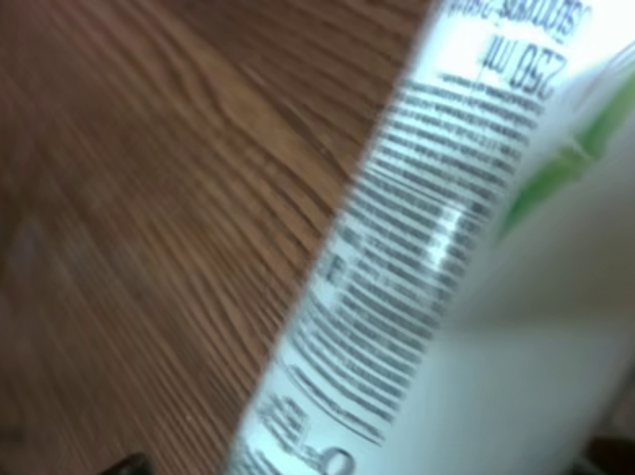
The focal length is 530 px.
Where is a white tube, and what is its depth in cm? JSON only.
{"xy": [580, 111], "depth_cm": 6.6}
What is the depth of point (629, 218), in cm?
7.1
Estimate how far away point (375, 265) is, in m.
0.08
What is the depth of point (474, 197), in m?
0.07
